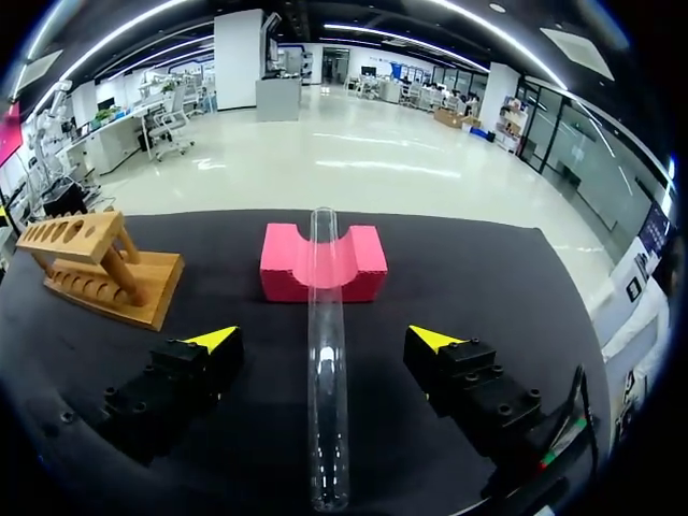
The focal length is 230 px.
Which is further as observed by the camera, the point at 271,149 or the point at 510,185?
the point at 510,185

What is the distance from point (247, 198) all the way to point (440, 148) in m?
2.972

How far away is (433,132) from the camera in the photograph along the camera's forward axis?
355.8 centimetres

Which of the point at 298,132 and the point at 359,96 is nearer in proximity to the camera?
the point at 298,132

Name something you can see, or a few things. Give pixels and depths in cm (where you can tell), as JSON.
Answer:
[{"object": "pink block", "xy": [360, 263], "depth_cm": 14.2}, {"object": "test tube", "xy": [327, 354]}]

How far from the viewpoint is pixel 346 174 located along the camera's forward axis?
2044 mm

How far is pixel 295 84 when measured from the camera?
9.116 feet

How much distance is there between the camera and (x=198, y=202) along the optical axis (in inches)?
62.14

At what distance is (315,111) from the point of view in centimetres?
364.0

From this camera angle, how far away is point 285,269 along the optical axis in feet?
0.435

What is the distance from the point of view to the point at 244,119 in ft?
10.825

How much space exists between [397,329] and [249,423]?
116mm

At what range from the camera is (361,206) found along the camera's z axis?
1.702 meters

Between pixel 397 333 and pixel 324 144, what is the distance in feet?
9.035

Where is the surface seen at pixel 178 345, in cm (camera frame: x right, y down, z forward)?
(-5.7, 3.6, 6.7)

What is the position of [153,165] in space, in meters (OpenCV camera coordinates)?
(-2.233, -1.081, 2.070)

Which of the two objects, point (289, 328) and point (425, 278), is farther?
point (425, 278)

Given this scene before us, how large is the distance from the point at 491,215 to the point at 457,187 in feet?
1.684
